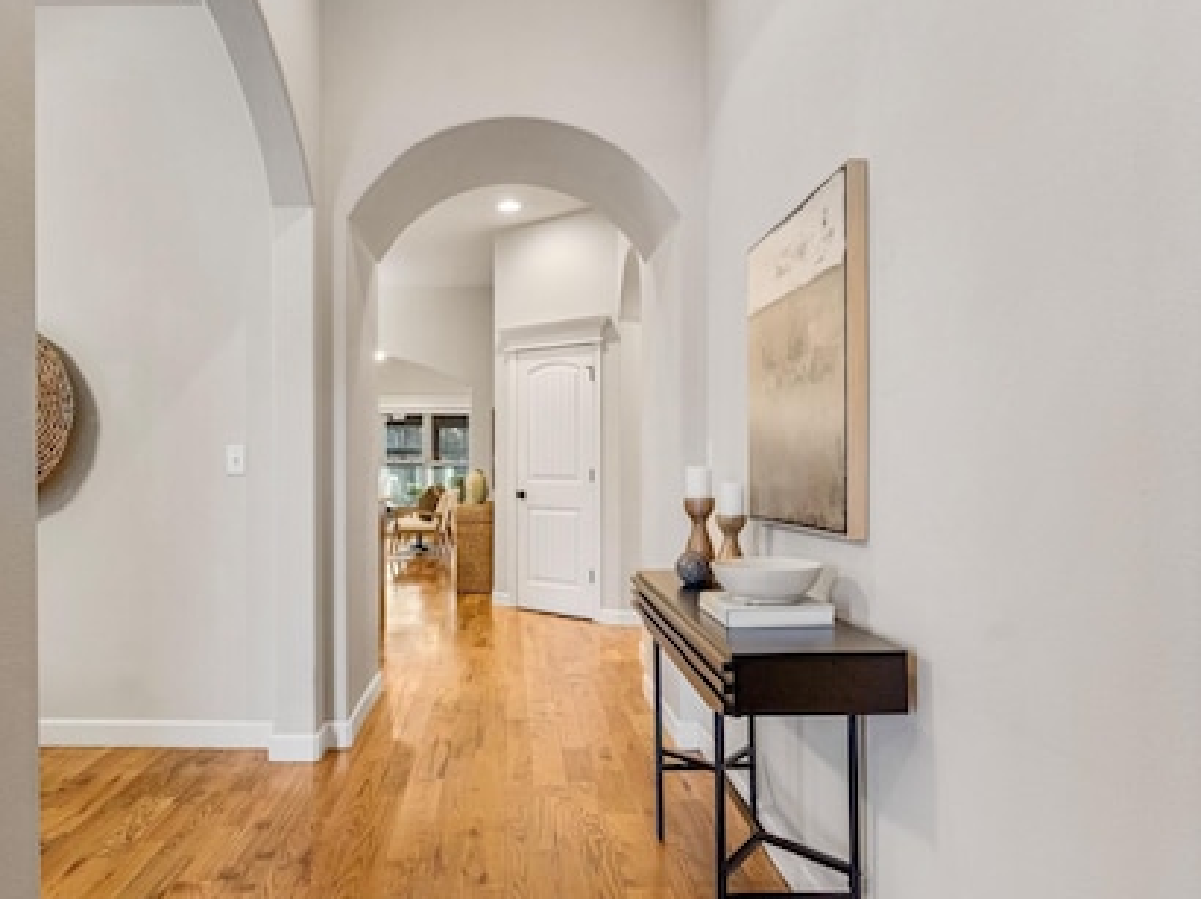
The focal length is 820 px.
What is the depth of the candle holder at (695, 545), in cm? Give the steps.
Edge pixels: (699, 497), (692, 590)
True span ≈ 29.6 cm
Span in the image = √((699 - 692)² + (590 - 497)²) = 93 px
Depth = focal length · true span / span in the image = 820 · 29.6 / 93 = 261.0 cm
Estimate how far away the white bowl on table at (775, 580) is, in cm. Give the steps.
Edge pixels: (712, 569), (824, 572)
True span ≈ 25.4 cm
Span in the image = √((824 - 712)² + (572 - 569)²) = 112 px
Depth = focal length · true span / span in the image = 820 · 25.4 / 112 = 186.0 cm
